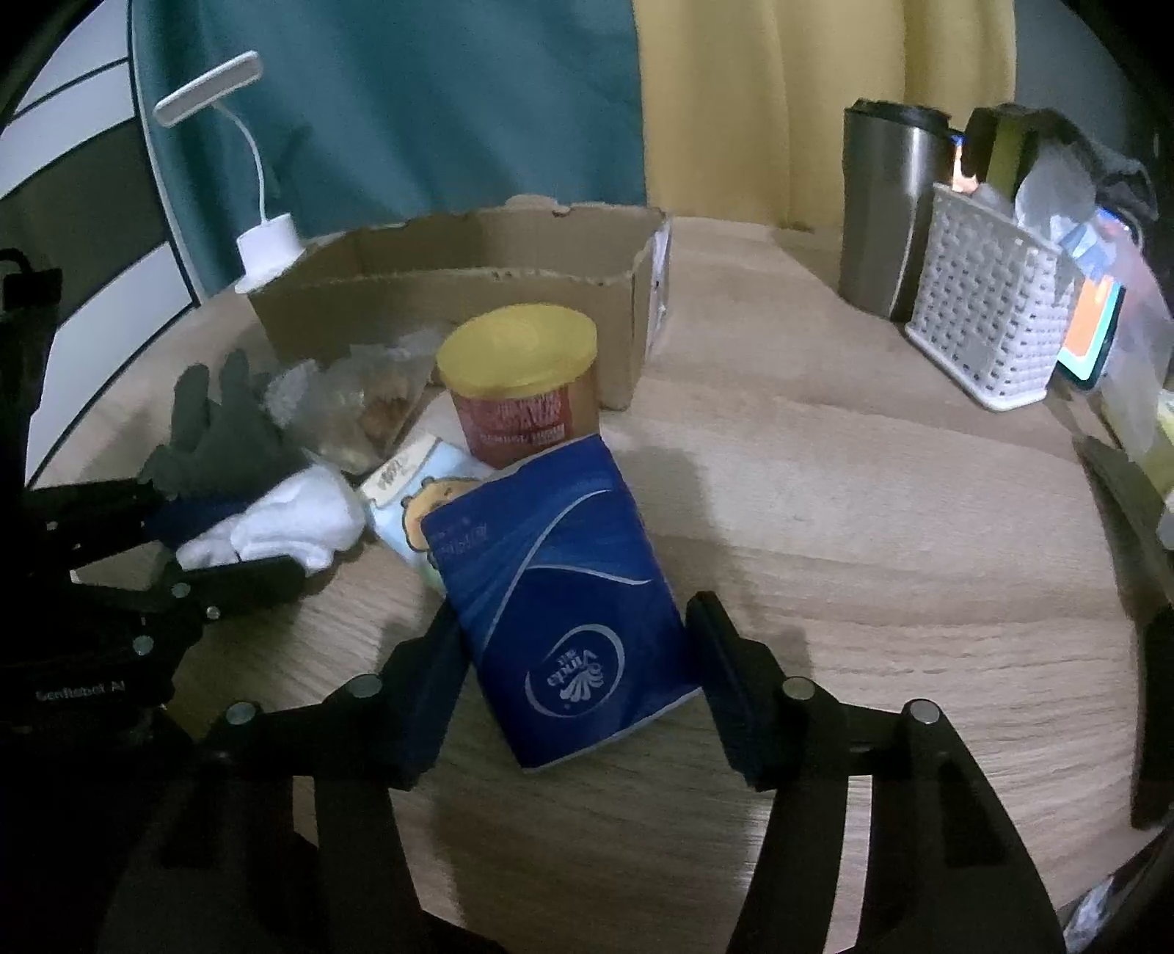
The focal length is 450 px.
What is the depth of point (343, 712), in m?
0.07
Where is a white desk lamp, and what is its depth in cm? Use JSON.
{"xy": [271, 246], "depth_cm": 44.3}
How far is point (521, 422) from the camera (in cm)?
14.8
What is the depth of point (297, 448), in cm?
17.4
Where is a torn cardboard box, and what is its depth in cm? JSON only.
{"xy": [368, 286], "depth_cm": 19.1}
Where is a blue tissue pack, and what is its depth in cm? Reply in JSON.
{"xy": [552, 577], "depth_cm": 10.5}
